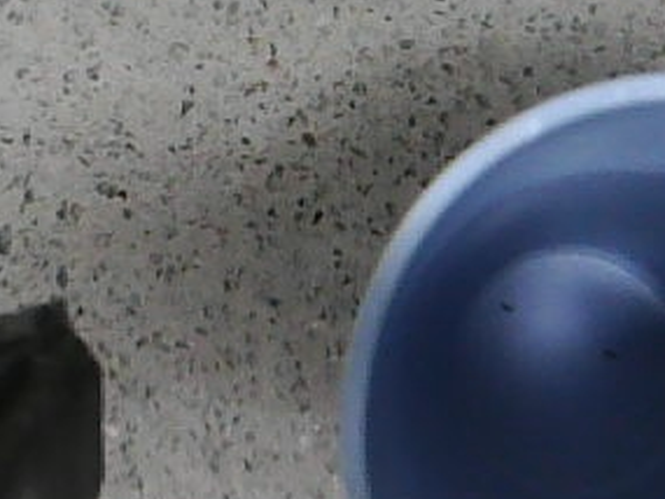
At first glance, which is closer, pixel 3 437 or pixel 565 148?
pixel 3 437

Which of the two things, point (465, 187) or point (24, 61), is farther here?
point (24, 61)

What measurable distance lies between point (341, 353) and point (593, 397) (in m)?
0.051

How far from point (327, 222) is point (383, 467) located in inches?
3.79

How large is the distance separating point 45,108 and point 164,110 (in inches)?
0.97

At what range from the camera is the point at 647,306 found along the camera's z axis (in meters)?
0.228

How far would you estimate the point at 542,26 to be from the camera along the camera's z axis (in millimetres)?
235

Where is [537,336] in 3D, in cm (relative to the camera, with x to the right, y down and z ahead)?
(4.1, 1.8, 23.1)

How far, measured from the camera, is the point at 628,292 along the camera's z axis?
0.229 metres

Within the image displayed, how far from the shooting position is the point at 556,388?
23.0cm

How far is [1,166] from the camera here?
0.244 meters

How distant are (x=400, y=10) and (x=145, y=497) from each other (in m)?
0.111

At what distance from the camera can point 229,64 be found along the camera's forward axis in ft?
0.791

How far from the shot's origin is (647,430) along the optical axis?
0.746 ft

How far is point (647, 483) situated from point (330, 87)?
10.2 cm

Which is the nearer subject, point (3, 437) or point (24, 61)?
point (3, 437)

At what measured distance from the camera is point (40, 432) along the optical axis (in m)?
0.099

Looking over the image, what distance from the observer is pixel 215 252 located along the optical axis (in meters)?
0.239

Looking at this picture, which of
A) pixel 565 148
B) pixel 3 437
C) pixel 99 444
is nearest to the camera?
pixel 3 437

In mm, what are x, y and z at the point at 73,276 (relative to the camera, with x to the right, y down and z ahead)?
(-52, 5, 241)

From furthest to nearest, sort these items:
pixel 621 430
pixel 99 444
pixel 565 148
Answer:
pixel 621 430 → pixel 565 148 → pixel 99 444

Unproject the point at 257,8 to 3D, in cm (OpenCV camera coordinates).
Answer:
(-1.6, -5.1, 24.1)
